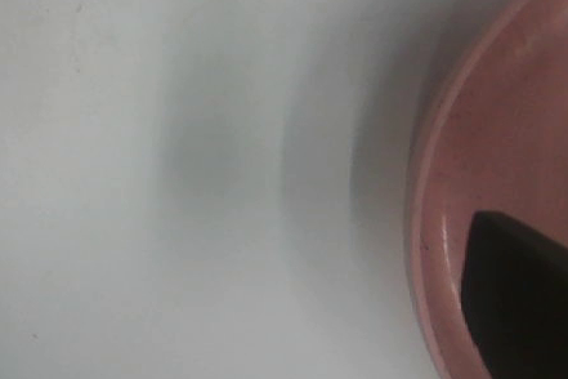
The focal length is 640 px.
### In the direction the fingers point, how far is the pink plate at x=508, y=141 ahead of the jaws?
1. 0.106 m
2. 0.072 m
1

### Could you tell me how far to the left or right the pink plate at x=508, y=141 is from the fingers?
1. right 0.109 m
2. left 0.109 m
1

